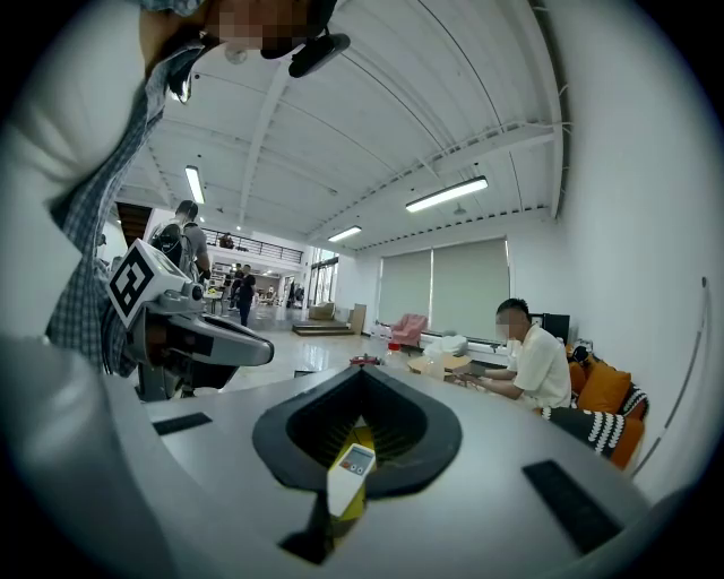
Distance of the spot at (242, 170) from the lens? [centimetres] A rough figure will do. It's roughly 214 centimetres from the lens.
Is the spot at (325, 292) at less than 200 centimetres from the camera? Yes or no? No.
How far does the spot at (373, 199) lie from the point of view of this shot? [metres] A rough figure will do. Roughly 2.77 metres.
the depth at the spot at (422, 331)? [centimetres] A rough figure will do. Looks like 386 centimetres.
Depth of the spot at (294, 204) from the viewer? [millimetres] 3270 millimetres, roughly.
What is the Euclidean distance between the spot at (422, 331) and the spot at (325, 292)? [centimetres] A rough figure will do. Somewhere around 295 centimetres.
